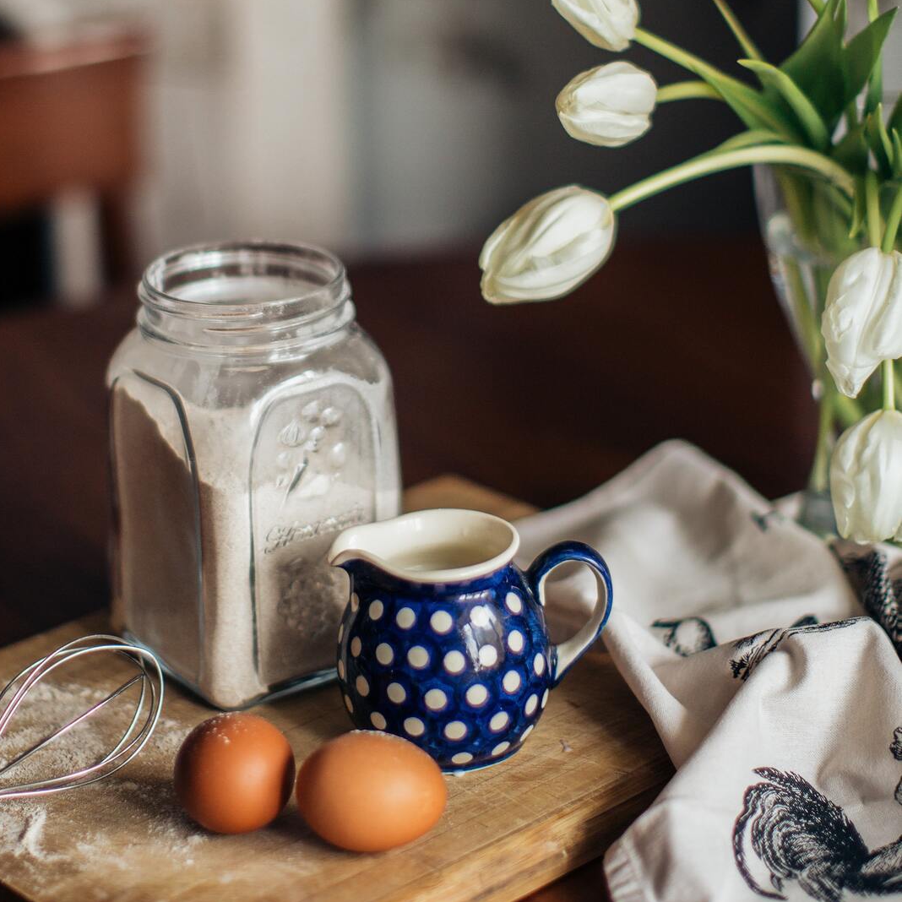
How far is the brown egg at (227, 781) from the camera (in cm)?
59.5
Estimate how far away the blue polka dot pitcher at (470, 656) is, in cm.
62.8
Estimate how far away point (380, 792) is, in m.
0.577
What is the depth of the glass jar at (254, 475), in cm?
69.7
